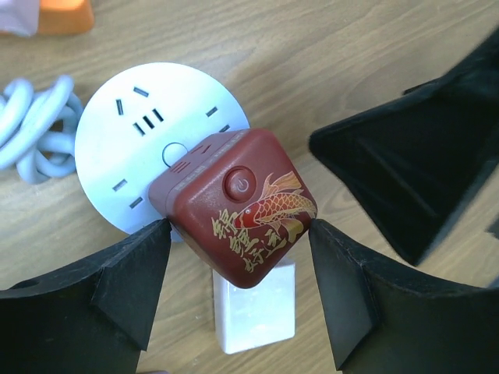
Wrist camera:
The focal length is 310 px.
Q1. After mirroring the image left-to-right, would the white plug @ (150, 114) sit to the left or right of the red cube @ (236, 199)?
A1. right

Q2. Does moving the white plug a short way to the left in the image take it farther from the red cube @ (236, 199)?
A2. yes

